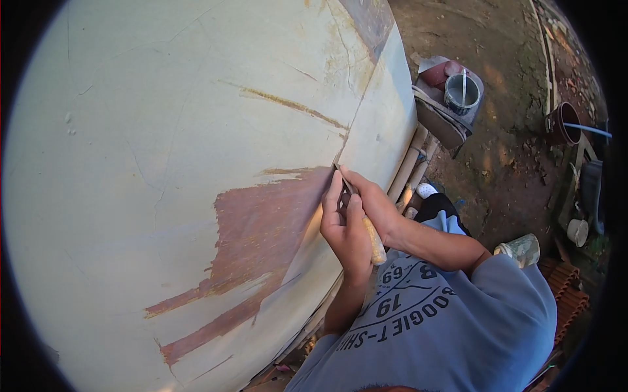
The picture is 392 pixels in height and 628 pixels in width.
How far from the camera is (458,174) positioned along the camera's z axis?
127.0cm

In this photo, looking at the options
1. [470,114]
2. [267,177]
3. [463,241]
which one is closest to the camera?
[267,177]

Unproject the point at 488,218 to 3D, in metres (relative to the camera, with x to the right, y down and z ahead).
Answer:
(1.414, 0.225, 1.146)

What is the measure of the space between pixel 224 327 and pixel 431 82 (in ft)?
4.517

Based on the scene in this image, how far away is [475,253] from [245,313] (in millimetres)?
462

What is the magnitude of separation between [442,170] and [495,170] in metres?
0.481

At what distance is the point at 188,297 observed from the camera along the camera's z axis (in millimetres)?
173

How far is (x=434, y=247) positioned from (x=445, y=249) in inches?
1.07

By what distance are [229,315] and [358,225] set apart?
0.267 metres

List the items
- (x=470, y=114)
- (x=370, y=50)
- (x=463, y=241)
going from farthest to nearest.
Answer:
(x=470, y=114)
(x=463, y=241)
(x=370, y=50)

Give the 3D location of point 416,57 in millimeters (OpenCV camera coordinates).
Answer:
(887, -1146, 1273)

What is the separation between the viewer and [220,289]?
221mm

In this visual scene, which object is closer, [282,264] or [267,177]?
[267,177]

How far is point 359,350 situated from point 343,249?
15.5 centimetres

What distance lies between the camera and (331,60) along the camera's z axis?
0.582 feet

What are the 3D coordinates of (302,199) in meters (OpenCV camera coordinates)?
(-0.014, 0.012, 0.282)

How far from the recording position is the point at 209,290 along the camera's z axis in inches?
7.92

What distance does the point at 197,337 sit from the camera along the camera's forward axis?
222 mm

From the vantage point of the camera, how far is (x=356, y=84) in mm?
244

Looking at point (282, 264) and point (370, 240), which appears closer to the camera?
point (370, 240)

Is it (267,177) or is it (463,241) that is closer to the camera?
(267,177)

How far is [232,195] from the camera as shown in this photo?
0.557 ft

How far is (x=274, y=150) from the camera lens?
18.7 cm
